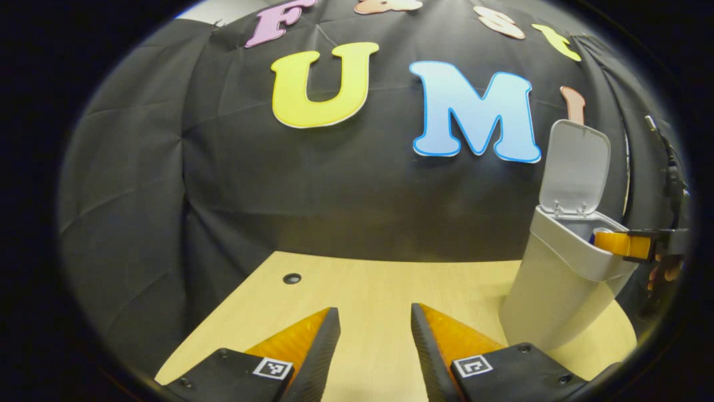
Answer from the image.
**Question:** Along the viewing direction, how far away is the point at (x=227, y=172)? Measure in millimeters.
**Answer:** Around 689 mm.

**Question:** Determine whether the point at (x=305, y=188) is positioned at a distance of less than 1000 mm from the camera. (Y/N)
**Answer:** Y.

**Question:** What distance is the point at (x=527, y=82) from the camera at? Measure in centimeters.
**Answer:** Looks like 39.3 cm.

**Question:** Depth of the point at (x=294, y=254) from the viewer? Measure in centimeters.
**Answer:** Approximately 76.1 cm.

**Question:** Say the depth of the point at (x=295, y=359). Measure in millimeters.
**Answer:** 69 mm from the camera.

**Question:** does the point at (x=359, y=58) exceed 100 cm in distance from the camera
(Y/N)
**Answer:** N.

